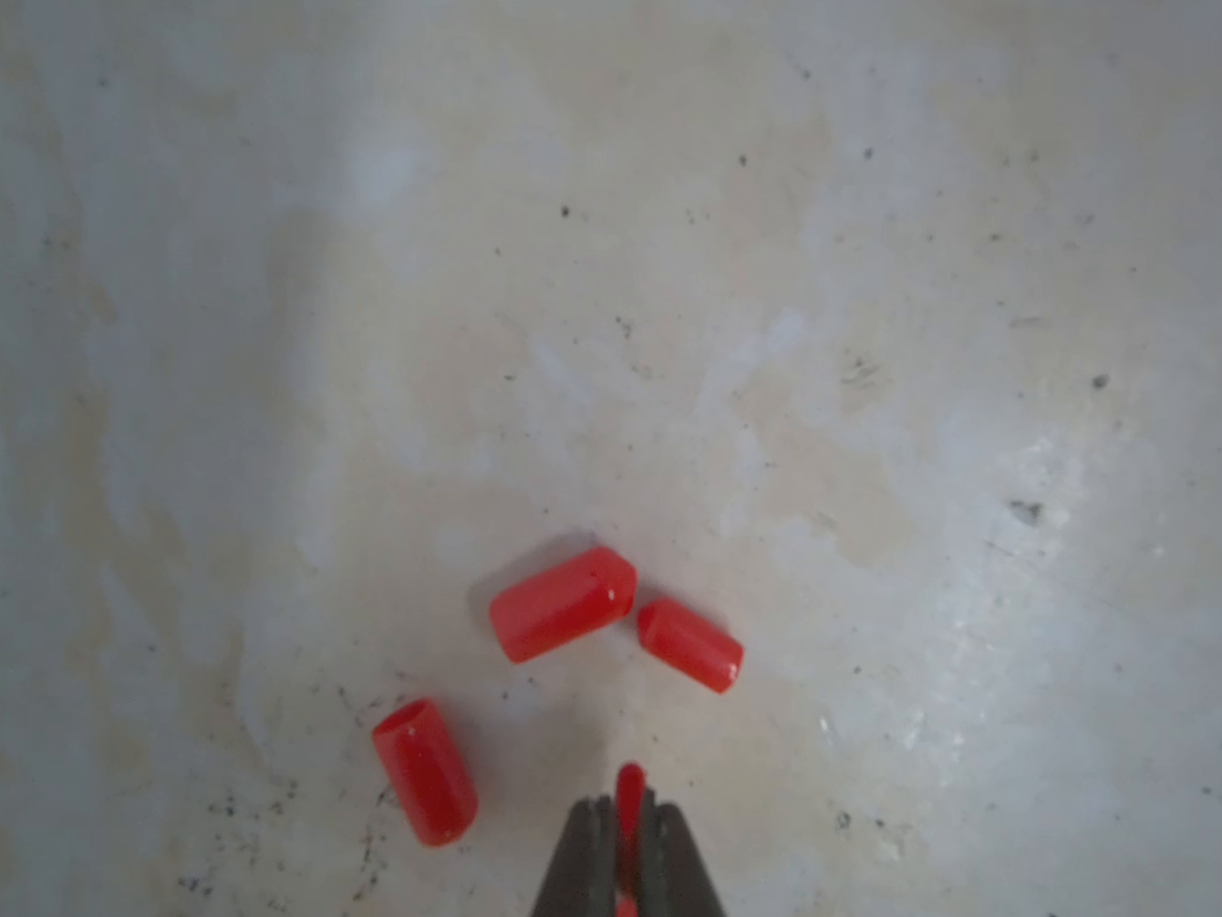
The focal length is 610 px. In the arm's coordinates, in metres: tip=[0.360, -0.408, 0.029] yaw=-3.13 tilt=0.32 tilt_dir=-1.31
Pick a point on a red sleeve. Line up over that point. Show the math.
Red sleeve: at (627, 783)
Spot straight below the gripper: (601, 810)
Offset right in the picture ≈ 0.004 m
Offset up in the picture ≈ -0.002 m
Picture right, in the arm's axes = (cos(yaw), sin(yaw)) = (cos(-3.13), sin(-3.13)) = (-1.000, -0.012)
Picture up, in the arm's axes = (-sin(yaw), cos(yaw)) = (0.012, -1.000)
Move = offset right × picture right + offset up × picture up = 0.004 × (-1.000, -0.012) + (-0.002) × (0.012, -1.000) = (-0.004, 0.002) m
New position = tip + move = (0.360, -0.408) + (-0.004, 0.002) = (0.356, -0.406) m
Distance to move = √((-0.004)² + 0.002²) = 0.004 m
Already lined up (within 0.02 m)? 0.004 < 0.02, so yes
